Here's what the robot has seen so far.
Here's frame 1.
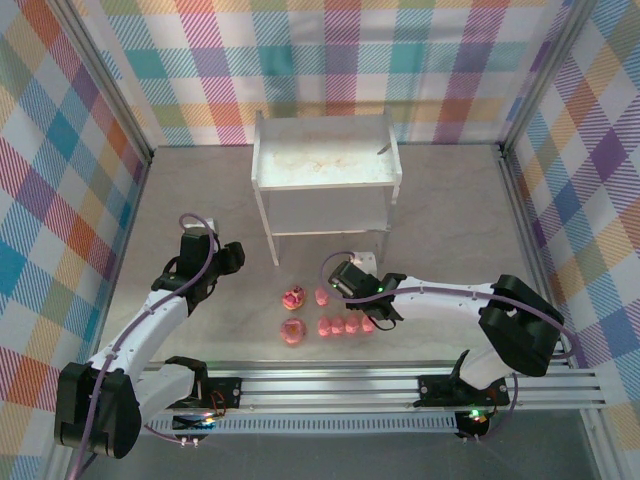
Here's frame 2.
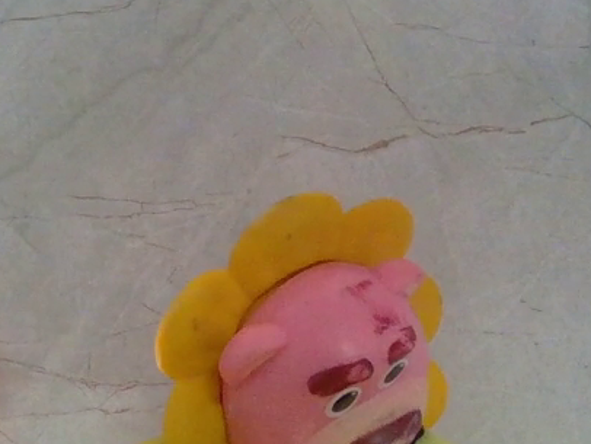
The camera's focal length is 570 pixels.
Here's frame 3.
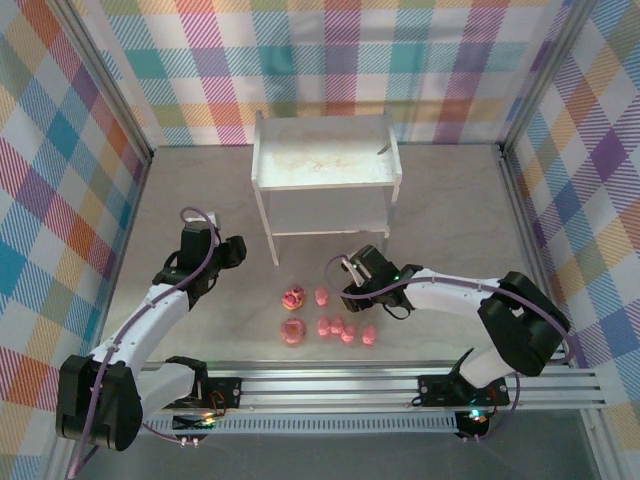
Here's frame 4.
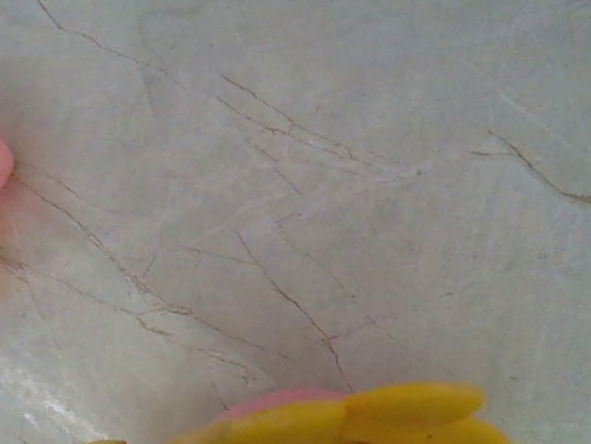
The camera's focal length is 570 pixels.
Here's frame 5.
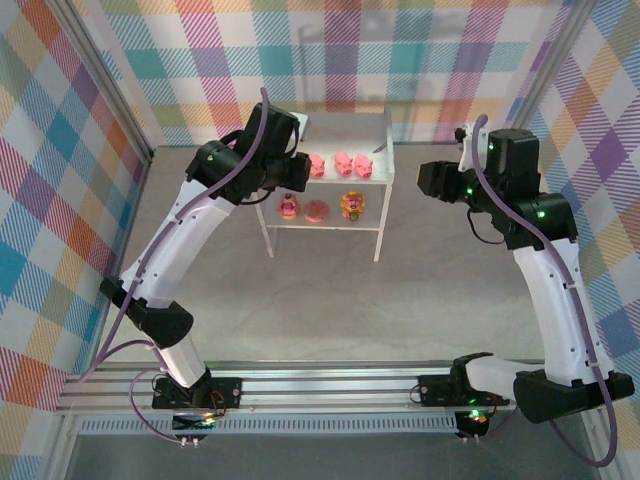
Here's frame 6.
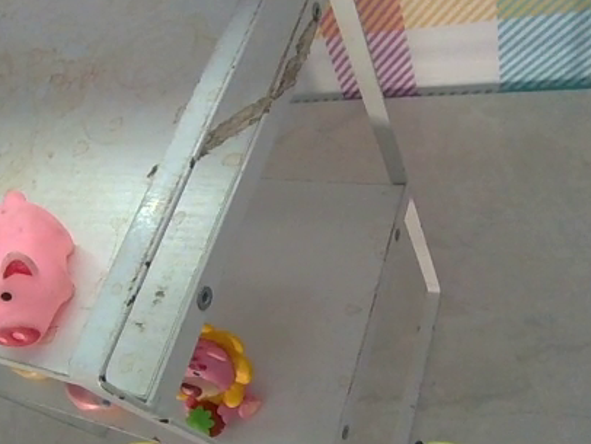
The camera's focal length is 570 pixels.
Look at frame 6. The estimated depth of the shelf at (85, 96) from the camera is 25 centimetres.
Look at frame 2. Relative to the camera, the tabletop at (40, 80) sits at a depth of 14 centimetres.
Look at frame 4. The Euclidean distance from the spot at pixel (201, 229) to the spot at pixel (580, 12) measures 8 centimetres.
